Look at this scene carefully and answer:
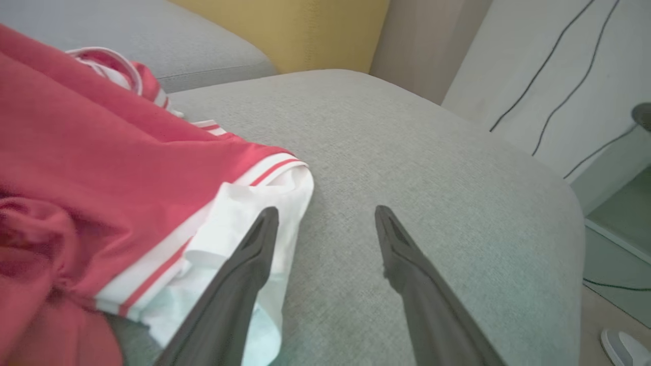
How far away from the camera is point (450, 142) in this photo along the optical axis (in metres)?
0.33

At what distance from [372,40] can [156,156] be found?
2.304 feet

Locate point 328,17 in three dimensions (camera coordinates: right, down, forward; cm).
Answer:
(0.5, -38.9, 53.5)

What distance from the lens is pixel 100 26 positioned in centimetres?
41.4

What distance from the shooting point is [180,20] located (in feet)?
1.73

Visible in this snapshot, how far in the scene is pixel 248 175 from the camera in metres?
0.17

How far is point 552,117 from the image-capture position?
750 millimetres

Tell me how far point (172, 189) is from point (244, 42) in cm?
55.2

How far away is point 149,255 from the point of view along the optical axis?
0.363 feet

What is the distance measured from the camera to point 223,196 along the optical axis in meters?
0.13

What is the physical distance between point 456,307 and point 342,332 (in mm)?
91

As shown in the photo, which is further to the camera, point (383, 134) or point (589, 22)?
point (589, 22)

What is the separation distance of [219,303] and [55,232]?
8.5 cm

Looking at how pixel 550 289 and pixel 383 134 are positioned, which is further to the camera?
pixel 383 134

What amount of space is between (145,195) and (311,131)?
0.17 m

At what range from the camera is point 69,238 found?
9.5 cm

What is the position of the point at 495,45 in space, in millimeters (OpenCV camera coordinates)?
(529, -467, 754)

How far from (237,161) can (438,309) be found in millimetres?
147

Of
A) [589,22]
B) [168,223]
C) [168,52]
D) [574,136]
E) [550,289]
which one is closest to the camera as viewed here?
[168,223]

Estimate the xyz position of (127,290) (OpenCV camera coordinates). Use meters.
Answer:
(-0.081, 0.039, 0.099)

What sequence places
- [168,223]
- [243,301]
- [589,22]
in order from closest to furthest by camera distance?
[243,301], [168,223], [589,22]

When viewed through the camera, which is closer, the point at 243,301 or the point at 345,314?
the point at 243,301

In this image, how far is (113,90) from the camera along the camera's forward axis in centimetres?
13.5
